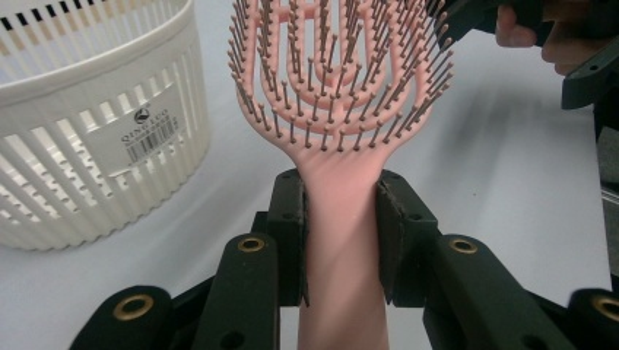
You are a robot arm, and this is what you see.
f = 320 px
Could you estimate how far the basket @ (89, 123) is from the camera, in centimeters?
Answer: about 13.4 centimeters
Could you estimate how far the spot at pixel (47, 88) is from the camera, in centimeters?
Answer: about 11.1 centimeters
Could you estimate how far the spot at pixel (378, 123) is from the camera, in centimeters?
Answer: about 8.8 centimeters
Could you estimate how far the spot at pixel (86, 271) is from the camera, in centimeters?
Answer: about 17.0 centimeters
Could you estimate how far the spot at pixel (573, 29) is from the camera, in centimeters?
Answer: about 23.1 centimeters
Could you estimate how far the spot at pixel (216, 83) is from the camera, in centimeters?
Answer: about 29.1 centimeters
